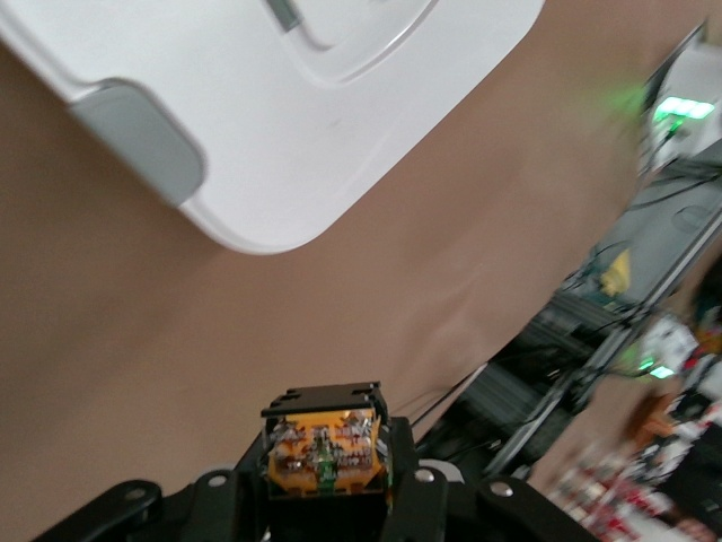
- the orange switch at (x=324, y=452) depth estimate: 12 cm
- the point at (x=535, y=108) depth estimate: 62 cm
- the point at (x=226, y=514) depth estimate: 10 cm
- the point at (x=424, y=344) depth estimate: 70 cm
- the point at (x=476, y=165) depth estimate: 60 cm
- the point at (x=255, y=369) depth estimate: 52 cm
